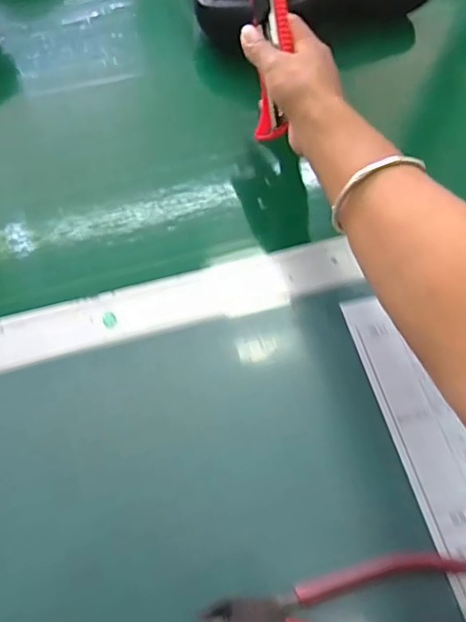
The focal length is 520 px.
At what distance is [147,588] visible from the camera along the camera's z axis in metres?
0.403

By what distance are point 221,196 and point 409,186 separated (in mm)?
191

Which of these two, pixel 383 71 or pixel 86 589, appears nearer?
pixel 86 589

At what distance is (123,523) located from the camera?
416 mm

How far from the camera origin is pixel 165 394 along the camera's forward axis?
1.453 feet

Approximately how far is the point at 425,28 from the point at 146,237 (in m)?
0.858

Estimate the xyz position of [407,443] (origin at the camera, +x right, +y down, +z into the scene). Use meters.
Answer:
(0.112, 0.085, 0.357)

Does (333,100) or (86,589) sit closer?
(333,100)

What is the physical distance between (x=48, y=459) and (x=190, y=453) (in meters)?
0.113

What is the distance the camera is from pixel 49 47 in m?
0.536

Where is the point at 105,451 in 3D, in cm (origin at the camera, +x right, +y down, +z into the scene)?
(-10.6, 11.3, 42.4)

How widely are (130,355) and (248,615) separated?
0.214 metres

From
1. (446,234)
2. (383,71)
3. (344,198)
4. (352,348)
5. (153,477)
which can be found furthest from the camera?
(383,71)

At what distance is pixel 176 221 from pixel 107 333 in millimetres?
118

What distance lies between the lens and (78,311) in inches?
14.98

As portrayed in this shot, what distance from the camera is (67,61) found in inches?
20.71

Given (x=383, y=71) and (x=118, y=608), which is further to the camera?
(x=383, y=71)

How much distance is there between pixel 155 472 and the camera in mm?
433

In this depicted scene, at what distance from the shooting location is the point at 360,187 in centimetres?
31.6

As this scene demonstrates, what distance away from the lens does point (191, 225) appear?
1.433ft

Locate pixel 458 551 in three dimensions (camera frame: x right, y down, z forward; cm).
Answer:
(13.1, 14.1, 32.9)

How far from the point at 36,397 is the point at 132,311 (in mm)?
107

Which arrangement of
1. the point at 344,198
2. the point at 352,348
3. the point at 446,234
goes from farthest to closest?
the point at 352,348 > the point at 344,198 > the point at 446,234
